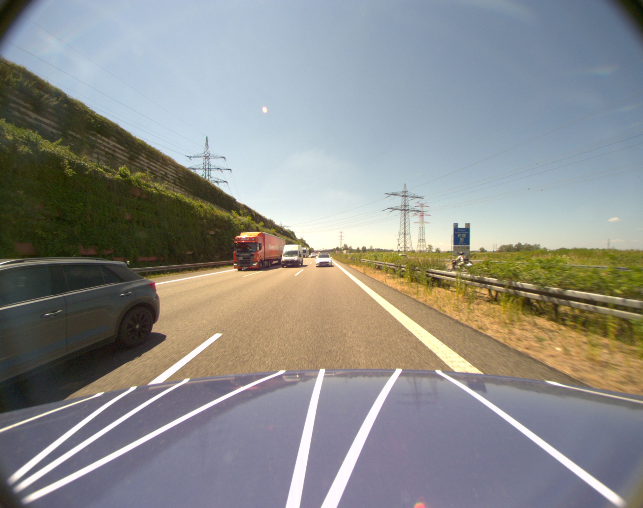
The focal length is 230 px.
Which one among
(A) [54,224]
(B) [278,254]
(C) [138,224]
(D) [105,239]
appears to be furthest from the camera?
(B) [278,254]

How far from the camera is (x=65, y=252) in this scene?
47.2ft

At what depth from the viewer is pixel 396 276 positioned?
1278 cm

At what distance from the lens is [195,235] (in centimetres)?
2941

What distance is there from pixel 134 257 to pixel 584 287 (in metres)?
25.6

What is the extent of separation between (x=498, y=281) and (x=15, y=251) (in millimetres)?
21094

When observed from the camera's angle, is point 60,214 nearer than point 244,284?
No

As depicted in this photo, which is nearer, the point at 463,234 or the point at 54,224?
the point at 54,224

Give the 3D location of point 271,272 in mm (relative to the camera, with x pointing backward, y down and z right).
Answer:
(-19765, 1446, -4497)

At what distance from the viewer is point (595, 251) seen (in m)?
23.0

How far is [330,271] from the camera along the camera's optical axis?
19.6 m

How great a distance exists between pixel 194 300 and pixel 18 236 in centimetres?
1251

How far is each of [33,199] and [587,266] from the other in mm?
40176

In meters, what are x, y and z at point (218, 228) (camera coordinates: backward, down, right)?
(-36.86, -4.59, -16.96)

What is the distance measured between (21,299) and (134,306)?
3.96 ft

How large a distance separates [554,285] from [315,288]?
7.94 m

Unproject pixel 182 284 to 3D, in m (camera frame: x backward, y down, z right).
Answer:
(-13.18, 1.66, -8.20)

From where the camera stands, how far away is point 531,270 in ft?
15.8

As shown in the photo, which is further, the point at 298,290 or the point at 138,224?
the point at 138,224

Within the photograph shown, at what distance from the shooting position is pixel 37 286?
277 cm

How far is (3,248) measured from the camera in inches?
445

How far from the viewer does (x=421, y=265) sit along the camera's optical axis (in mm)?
10171

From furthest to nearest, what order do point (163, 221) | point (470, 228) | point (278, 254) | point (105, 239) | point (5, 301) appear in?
point (470, 228), point (278, 254), point (163, 221), point (105, 239), point (5, 301)
